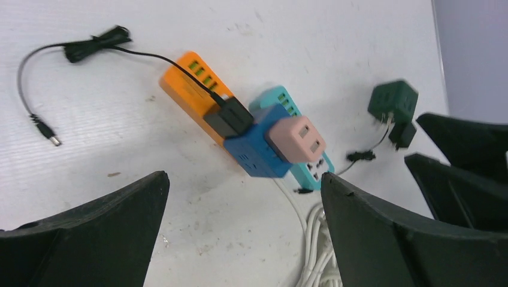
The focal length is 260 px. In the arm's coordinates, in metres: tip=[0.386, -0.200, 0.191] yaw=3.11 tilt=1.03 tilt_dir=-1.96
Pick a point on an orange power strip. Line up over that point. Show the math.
Orange power strip: at (193, 98)
Where the gripper would land: (172, 166)
Error right in the image ≈ 0.014 m
Error up in the image ≈ 0.076 m
Image right, in the arm's axes = (cos(yaw), sin(yaw)) = (cos(3.11), sin(3.11)) = (-1.000, 0.032)
Image up, in the arm's axes = (-sin(yaw), cos(yaw)) = (-0.032, -1.000)
Move = error right * image right + error up * image up = 0.014 * (-1.000, 0.032) + 0.076 * (-0.032, -1.000) = (-0.016, -0.076) m
Goal = tip + move = (0.386, -0.200) + (-0.016, -0.076) = (0.370, -0.276) m
Length of the move = sqrt((-0.016)^2 + (-0.076)^2) = 0.078 m
Lined up before the move (within 0.02 m)? 0.078 >= 0.02, so no
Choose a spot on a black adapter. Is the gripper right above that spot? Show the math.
Black adapter: at (228, 116)
Where the gripper would land: (172, 166)
Error right in the image ≈ 0.035 m
Error up in the image ≈ 0.052 m
Image right, in the arm's axes = (cos(yaw), sin(yaw)) = (cos(3.11), sin(3.11)) = (-1.000, 0.032)
Image up, in the arm's axes = (-sin(yaw), cos(yaw)) = (-0.032, -1.000)
Move = error right * image right + error up * image up = 0.035 * (-1.000, 0.032) + 0.052 * (-0.032, -1.000) = (-0.037, -0.051) m
Goal = tip + move = (0.386, -0.200) + (-0.037, -0.051) = (0.349, -0.251) m
Length of the move = sqrt((-0.037)^2 + (-0.051)^2) = 0.063 m
Lined up (within 0.02 m)? 0.063 >= 0.02, so no
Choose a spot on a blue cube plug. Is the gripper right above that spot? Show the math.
Blue cube plug: at (249, 149)
Where the gripper would land: (172, 166)
Error right in the image ≈ 0.057 m
Error up in the image ≈ 0.020 m
Image right, in the arm's axes = (cos(yaw), sin(yaw)) = (cos(3.11), sin(3.11)) = (-1.000, 0.032)
Image up, in the arm's axes = (-sin(yaw), cos(yaw)) = (-0.032, -1.000)
Move = error right * image right + error up * image up = 0.057 * (-1.000, 0.032) + 0.020 * (-0.032, -1.000) = (-0.058, -0.018) m
Goal = tip + move = (0.386, -0.200) + (-0.058, -0.018) = (0.328, -0.218) m
Length of the move = sqrt((-0.058)^2 + (-0.018)^2) = 0.061 m
Lined up (within 0.02 m)? 0.061 >= 0.02, so no
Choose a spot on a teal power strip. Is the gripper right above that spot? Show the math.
Teal power strip: at (307, 171)
Where the gripper would land: (172, 166)
Error right in the image ≈ 0.180 m
Error up in the image ≈ -0.007 m
Image right, in the arm's axes = (cos(yaw), sin(yaw)) = (cos(3.11), sin(3.11)) = (-1.000, 0.032)
Image up, in the arm's axes = (-sin(yaw), cos(yaw)) = (-0.032, -1.000)
Move = error right * image right + error up * image up = 0.180 * (-1.000, 0.032) + (-0.007) * (-0.032, -1.000) = (-0.180, 0.013) m
Goal = tip + move = (0.386, -0.200) + (-0.180, 0.013) = (0.206, -0.187) m
Length of the move = sqrt((-0.180)^2 + 0.013^2) = 0.180 m
Lined up (within 0.02 m)? 0.180 >= 0.02, so no
